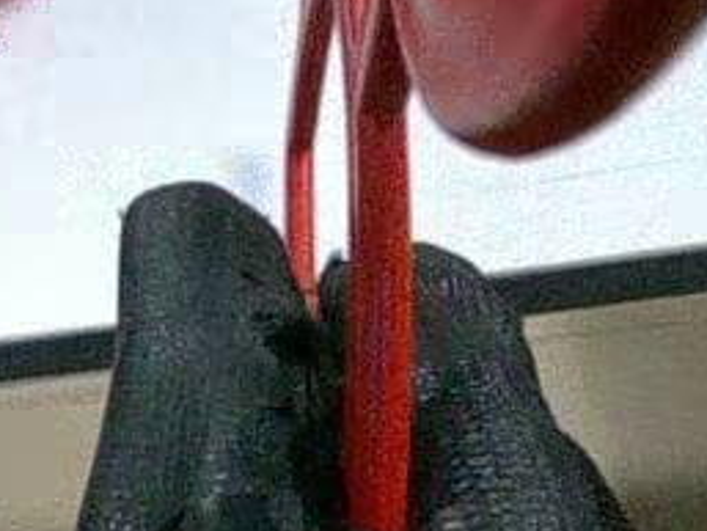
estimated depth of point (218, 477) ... 6.0 centimeters.
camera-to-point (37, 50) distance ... 49.5 centimeters.
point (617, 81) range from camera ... 5.2 centimeters.
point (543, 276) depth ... 32.4 centimeters.
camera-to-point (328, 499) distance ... 6.3 centimeters.
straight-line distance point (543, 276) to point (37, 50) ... 28.0 centimeters.
